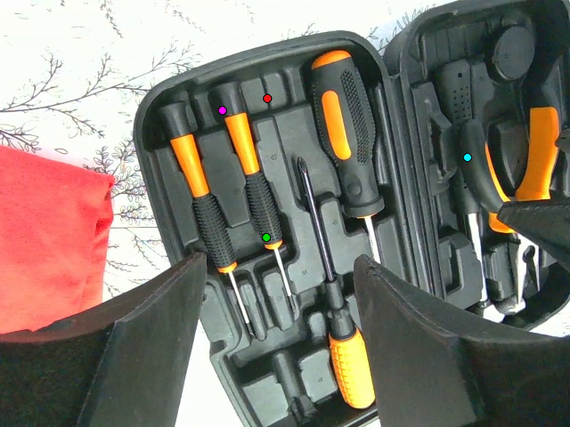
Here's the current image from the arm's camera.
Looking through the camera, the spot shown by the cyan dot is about two hundred twenty-four millimetres away.
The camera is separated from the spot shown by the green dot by one hundred ninety-eight millimetres.
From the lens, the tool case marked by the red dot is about one hundred ninety-one millimetres away.
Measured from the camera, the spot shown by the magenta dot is one hundred seventy-nine millimetres away.
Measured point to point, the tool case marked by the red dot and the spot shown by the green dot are seventy-eight millimetres apart.
